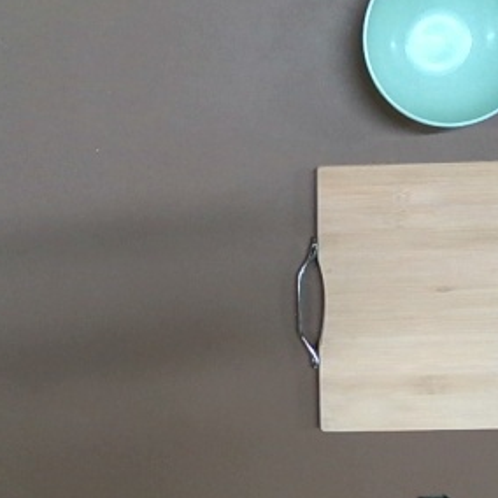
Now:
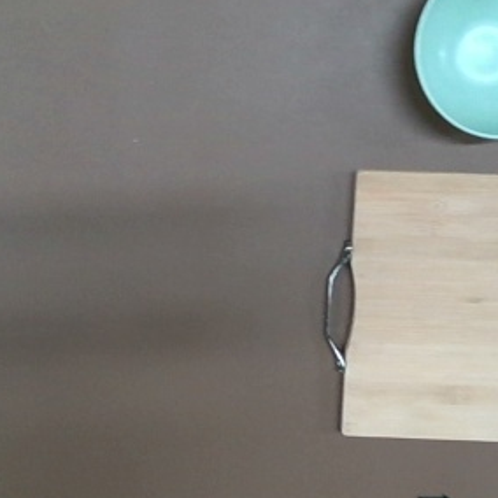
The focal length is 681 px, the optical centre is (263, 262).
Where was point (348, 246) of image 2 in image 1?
[314, 242]
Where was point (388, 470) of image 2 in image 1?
[370, 464]
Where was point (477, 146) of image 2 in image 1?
[435, 135]
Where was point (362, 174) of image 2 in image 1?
[322, 170]
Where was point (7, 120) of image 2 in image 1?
out of view
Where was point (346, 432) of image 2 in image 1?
[325, 428]
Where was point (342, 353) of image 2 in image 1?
[316, 349]
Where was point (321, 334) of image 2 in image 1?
[294, 331]
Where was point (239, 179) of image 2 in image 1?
[201, 183]
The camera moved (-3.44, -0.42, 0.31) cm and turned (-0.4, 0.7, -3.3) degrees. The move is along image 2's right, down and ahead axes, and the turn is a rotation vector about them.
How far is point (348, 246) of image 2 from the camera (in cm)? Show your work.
Match in image 1: (314, 242)
Lens distortion: small
Corrected for the turn = (314, 242) rotated by (0.4, -0.7, 3.3) degrees = (307, 240)
Disparity in x = 307 - 348 = -41 px
Pixels from centre = 307 - 263 = 44 px
Depth = (focal length · move right - pixels from centre · move ahead) / disparity = (681 · (-3.44) - 44 · 0.31) / (-41) = (-2342.64 - 13.64) / (-41) = -2356.28 / (-41) = 57.5 cm
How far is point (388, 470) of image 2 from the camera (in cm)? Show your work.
Match in image 1: (370, 464)
Lens distortion: small
Corrected for the turn = (370, 464) rotated by (0.4, -0.7, 3.3) degrees = (350, 464)
Disparity in x = 350 - 388 = -38 px
Pixels from centre = 350 - 263 = 87 px
Depth = (focal length · move right - pixels from centre · move ahead) / disparity = (681 · (-3.44) - 87 · 0.31) / (-38) = (-2342.64 - 26.97) / (-38) = -2369.61 / (-38) = 62.4 cm
